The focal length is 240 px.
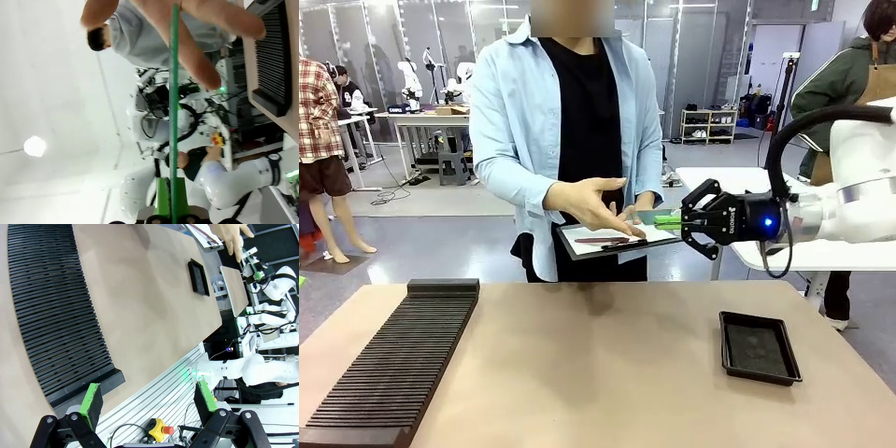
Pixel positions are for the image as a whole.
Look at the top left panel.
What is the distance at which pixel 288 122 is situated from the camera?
571 mm

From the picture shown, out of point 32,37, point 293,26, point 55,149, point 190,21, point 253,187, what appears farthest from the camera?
point 55,149

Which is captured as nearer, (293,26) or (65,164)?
(293,26)

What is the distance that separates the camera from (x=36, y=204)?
12.056 ft

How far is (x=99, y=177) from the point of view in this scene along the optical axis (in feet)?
14.13

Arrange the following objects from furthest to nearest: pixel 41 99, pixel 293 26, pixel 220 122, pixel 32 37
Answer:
pixel 41 99 > pixel 32 37 > pixel 220 122 > pixel 293 26

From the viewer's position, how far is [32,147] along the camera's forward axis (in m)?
3.39

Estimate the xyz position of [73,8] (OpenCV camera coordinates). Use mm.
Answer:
(-1524, -2064, 4212)

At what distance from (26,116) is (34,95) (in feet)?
1.86

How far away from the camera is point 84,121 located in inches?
199.26

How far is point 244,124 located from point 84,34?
12.208 feet

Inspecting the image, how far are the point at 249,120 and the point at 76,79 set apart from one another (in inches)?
149.76

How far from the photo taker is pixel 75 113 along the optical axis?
496.8 cm

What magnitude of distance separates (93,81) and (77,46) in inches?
31.88

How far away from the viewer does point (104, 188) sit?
3970 millimetres

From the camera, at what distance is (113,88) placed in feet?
15.86

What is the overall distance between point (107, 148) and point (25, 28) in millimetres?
3268

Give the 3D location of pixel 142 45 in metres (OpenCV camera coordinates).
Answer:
(-0.045, -0.374, 1.287)

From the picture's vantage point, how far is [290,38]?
478mm

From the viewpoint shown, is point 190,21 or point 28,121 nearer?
point 190,21

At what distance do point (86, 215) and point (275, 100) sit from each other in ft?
11.56

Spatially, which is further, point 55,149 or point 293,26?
point 55,149

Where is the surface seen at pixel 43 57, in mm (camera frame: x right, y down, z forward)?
(-2226, -1156, 4484)
